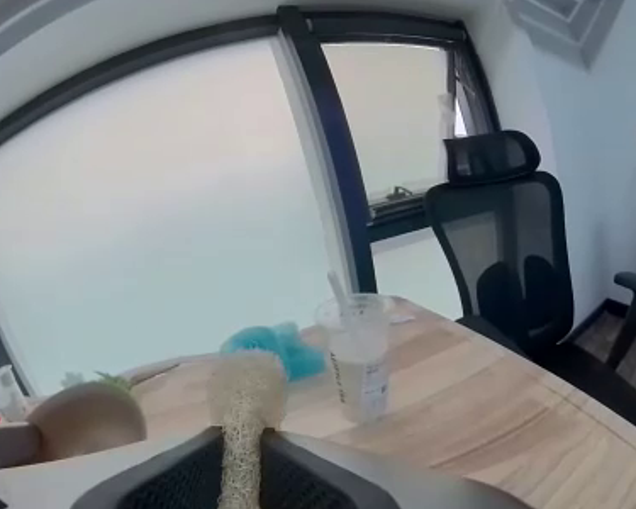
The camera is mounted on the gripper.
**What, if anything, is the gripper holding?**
It is holding a pale beige item with a mesh-like, fibrous texture.

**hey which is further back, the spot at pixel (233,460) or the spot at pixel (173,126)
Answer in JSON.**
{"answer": "spot at pixel (173,126)"}

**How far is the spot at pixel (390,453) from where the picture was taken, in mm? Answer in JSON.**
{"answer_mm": 244}

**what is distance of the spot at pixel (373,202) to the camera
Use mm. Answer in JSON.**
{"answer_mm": 1153}

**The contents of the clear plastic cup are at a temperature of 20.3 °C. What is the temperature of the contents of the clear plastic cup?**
20.3 °C

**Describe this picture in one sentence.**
A gripper holds a beige, mesh-like item over a wood-grain table with a plastic cup and a blue, fluffy-looking object on it, near large frosted windows and a black mesh chair.

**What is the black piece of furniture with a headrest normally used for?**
Sitting on

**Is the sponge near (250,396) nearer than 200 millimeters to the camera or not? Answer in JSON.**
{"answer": true}

